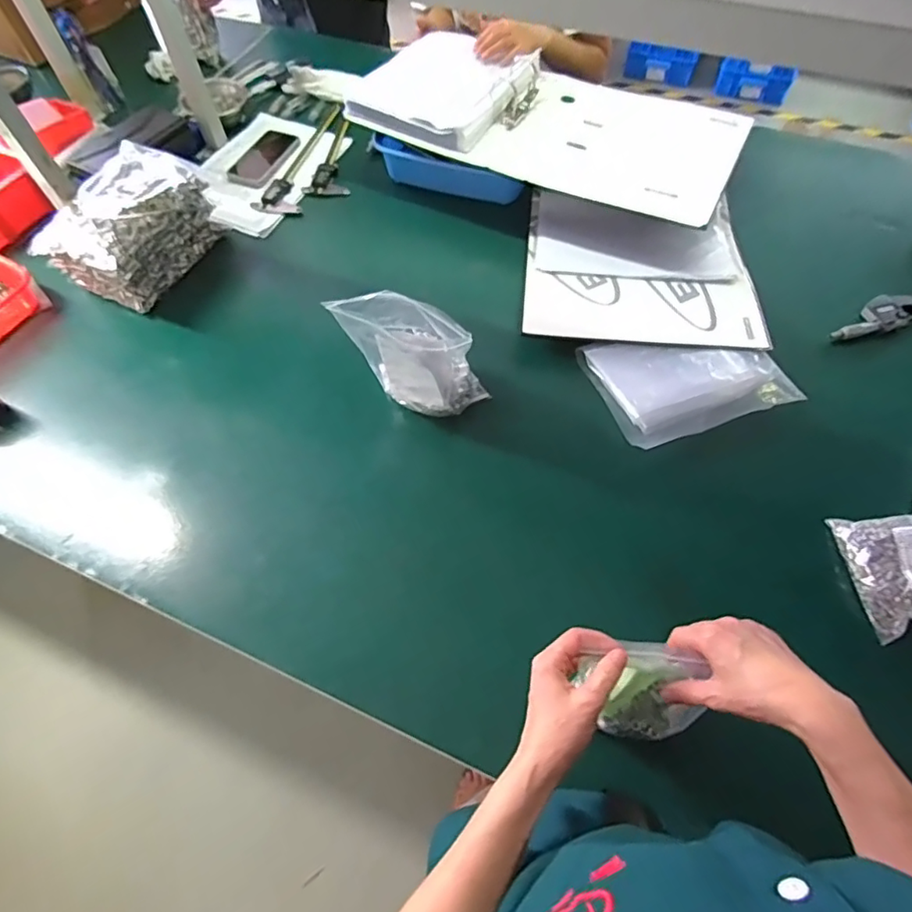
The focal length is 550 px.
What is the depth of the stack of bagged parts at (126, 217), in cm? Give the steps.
Endpoints: (195, 164), (80, 287)
Actual size ≈ 26.4 cm
Size in pixels = √((195 - 80)² + (287 - 164)²) = 168 px
Distance from the camera = focal length × actual size / size in pixels = 550 × 26.4 / 168 = 86.4 cm
